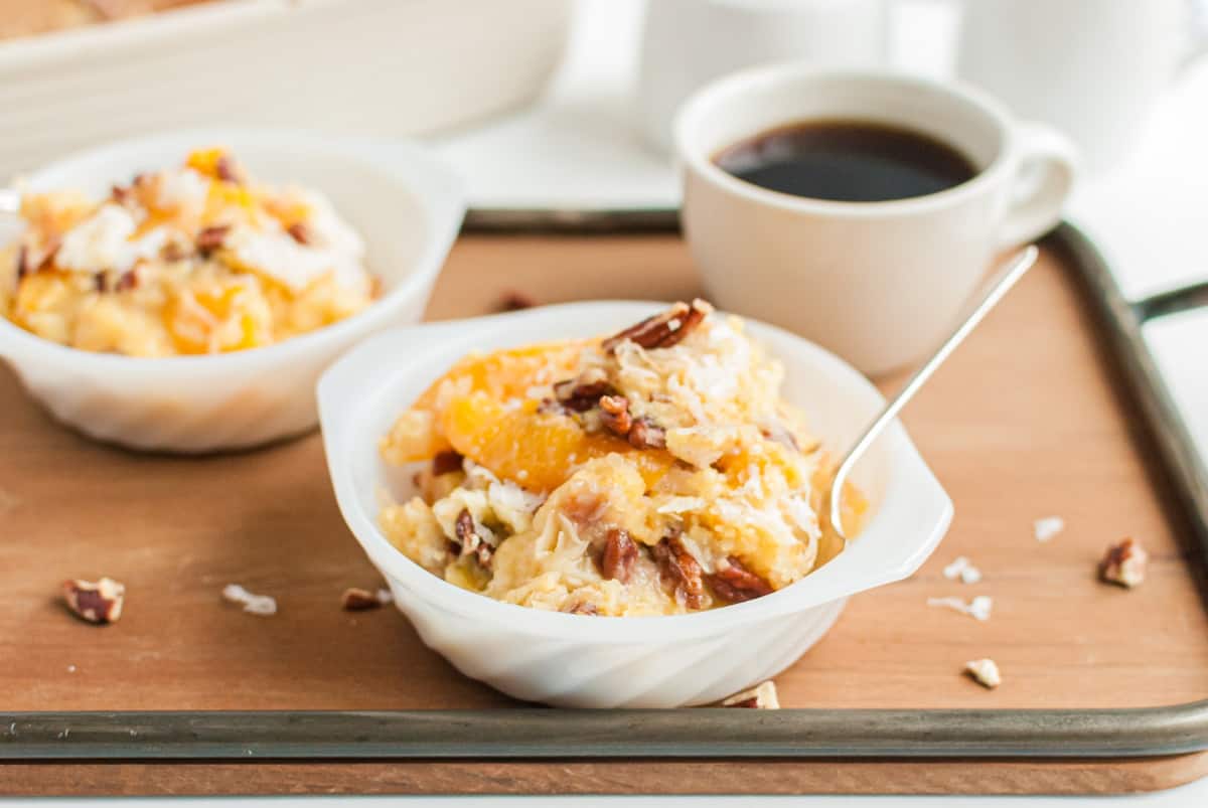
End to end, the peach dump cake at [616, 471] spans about 4.2 in.
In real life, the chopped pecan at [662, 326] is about 1.1 in long.
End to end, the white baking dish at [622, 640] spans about 5.2 in.
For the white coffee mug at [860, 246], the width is 3.3 in.
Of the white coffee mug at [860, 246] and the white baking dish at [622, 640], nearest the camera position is the white baking dish.
